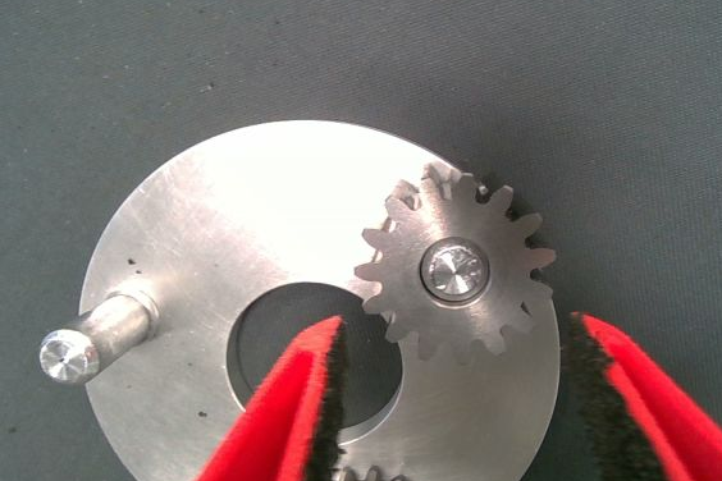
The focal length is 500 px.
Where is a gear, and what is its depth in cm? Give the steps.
Pixel: (453, 265)
Edge pixels: (442, 342), (472, 175)
Size in pixels = √((472 − 442)² + (342 − 175)²) = 170 px
True size ≈ 3.7 cm
Depth = focal length × true size ÷ size in pixels = 500 × 3.7 ÷ 170 = 10.9 cm
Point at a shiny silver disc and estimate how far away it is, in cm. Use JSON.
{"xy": [263, 209], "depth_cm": 13.4}
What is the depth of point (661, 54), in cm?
12.9
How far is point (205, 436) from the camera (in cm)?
14.8
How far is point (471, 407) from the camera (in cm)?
14.3
